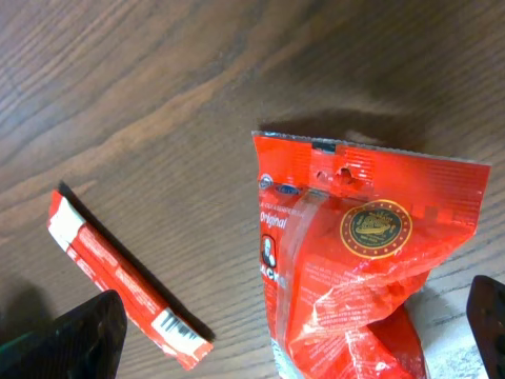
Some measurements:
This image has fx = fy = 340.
From the fingertips, the distance to the red packet at pixel (108, 270) comes to 18 cm.
